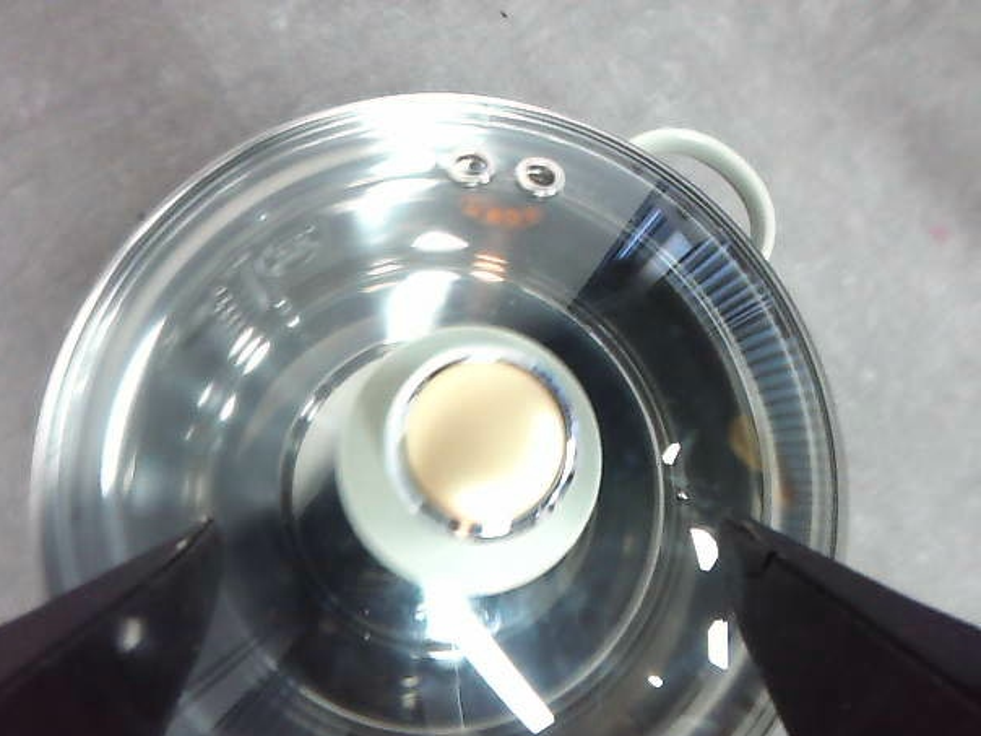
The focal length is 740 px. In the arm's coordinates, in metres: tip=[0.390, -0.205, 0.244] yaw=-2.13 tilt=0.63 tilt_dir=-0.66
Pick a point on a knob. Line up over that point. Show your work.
Knob: pixel (481, 454)
Spot straight below the gripper: (457, 555)
Error right in the picture ≈ 0.005 m
Error up in the picture ≈ 0.023 m
Picture right, in the arm's axes = (cos(yaw), sin(yaw)) = (cos(-2.13), sin(-2.13)) = (-0.531, -0.848)
Picture up, in the arm's axes = (-sin(yaw), cos(yaw)) = (0.848, -0.531)
Move = error right * picture right + error up * picture up = 0.005 * (-0.531, -0.848) + 0.023 * (0.848, -0.531) = (0.017, -0.016) m
Target = tip + move = (0.390, -0.205) + (0.017, -0.016) = (0.407, -0.221) m
Length of the move = sqrt(0.017^2 + (-0.016)^2) = 0.023 m
Already lined up (within 0.02 m)? 0.023 >= 0.02, so no
